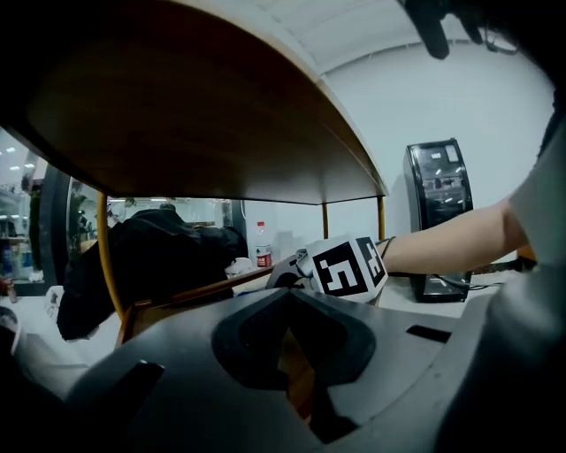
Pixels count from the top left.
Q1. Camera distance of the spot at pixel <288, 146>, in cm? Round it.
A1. Seen from the camera, the spot at pixel <288, 146> lies at a depth of 10 cm.

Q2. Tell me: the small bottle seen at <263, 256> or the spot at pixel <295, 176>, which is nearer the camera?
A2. Between the small bottle seen at <263, 256> and the spot at pixel <295, 176>, the one closer to the camera is the spot at pixel <295, 176>.

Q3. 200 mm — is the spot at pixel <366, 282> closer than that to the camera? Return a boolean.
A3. true

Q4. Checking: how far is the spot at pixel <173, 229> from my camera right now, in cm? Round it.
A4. The spot at pixel <173, 229> lies at roughly 29 cm from the camera.

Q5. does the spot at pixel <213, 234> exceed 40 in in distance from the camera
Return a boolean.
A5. false

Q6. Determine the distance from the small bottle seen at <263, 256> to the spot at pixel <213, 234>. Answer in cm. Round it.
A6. In the real scene, the small bottle seen at <263, 256> and the spot at pixel <213, 234> are separated by 21 cm, point to point.

